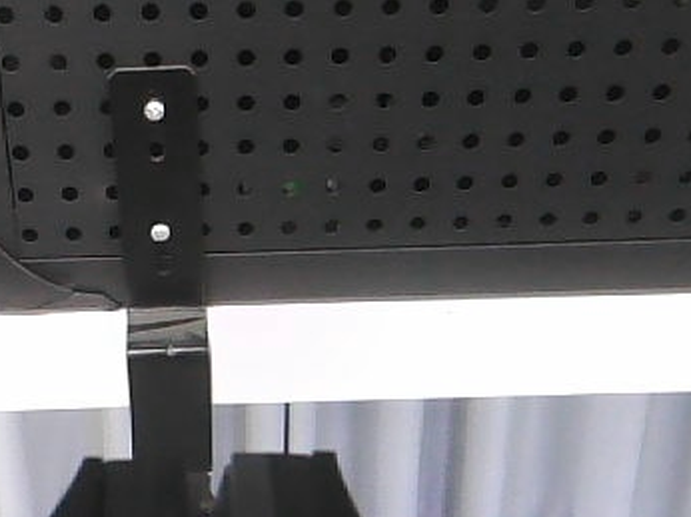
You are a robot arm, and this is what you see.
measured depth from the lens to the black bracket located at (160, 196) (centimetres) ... 34.6
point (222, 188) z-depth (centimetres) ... 35.2
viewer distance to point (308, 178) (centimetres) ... 35.5
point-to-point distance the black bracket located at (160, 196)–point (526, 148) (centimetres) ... 13.1
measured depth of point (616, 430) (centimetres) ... 130.8
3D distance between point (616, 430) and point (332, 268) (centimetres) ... 101.9
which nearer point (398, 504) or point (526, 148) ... point (526, 148)
